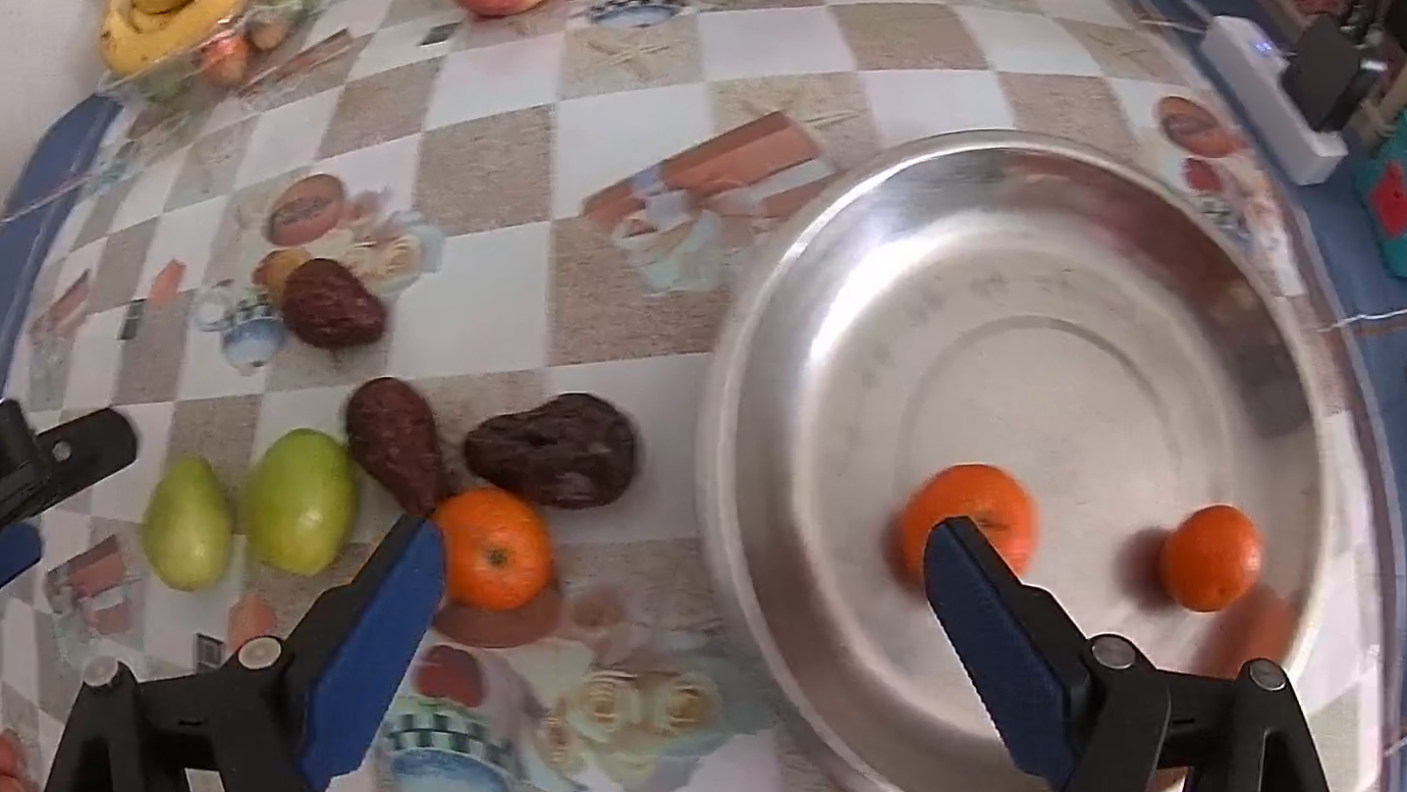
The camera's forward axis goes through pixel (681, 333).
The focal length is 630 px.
### With the camera at the origin and axes x forward, y left, z up, what are the coordinates of the wrinkled dark-brown date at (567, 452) in cm?
(16.3, 3.0, -2.7)

